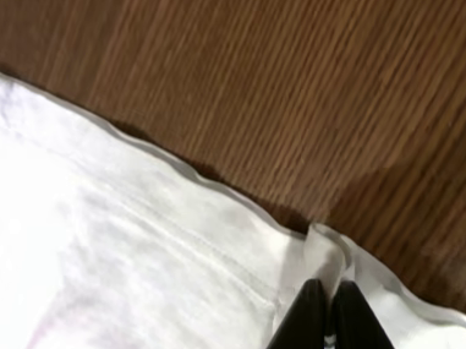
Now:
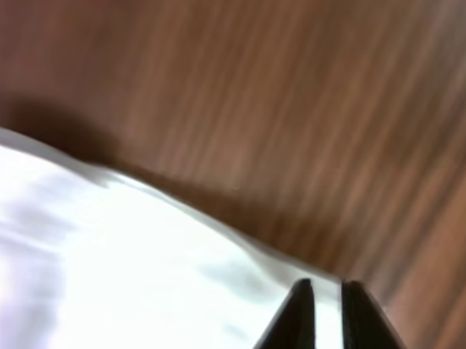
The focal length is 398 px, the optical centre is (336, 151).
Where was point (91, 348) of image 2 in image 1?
out of view
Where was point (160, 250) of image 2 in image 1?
out of view
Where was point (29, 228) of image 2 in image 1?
out of view
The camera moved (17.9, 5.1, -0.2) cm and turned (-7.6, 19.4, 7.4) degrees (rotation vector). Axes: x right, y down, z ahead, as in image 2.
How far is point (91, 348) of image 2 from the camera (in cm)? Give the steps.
Match in image 1: out of view, so can't triangulate
Estimated depth ≈ 14.1 cm
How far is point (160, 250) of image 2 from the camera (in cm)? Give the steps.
Match in image 1: out of view, so can't triangulate
Estimated depth ≈ 13.2 cm
